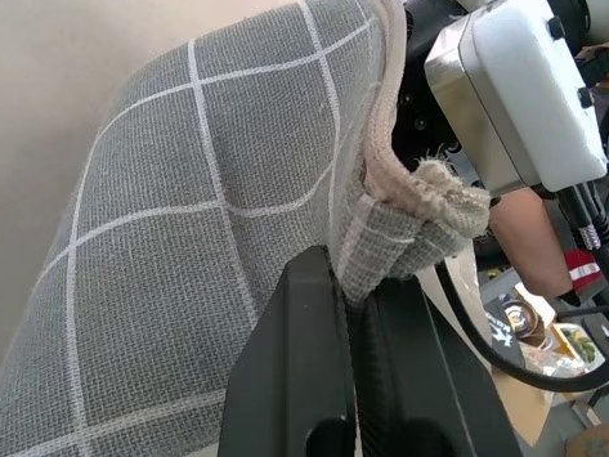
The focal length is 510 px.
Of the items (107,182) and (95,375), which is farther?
(107,182)

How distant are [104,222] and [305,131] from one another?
0.054 meters

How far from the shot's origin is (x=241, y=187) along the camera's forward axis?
127mm

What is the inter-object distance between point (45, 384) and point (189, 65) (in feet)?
0.328

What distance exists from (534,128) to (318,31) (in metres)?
0.063

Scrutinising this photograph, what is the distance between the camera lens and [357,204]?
0.231 feet

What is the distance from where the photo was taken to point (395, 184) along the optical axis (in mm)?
68

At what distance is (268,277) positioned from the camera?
108 mm

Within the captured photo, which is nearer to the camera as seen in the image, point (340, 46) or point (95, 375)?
point (95, 375)

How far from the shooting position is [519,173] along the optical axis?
13.3 centimetres

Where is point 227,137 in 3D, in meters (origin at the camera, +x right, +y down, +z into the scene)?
(-0.021, -0.025, 0.136)

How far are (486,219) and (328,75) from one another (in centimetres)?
7.5

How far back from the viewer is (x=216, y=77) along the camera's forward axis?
148 mm

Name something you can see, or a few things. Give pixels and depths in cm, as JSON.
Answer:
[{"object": "grey plaid pouch", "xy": [204, 237], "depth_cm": 11.6}]

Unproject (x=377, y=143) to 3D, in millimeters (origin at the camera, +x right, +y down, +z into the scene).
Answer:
(10, -12, 73)

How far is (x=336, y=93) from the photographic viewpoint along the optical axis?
0.128 metres

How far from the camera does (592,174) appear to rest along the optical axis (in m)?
0.125
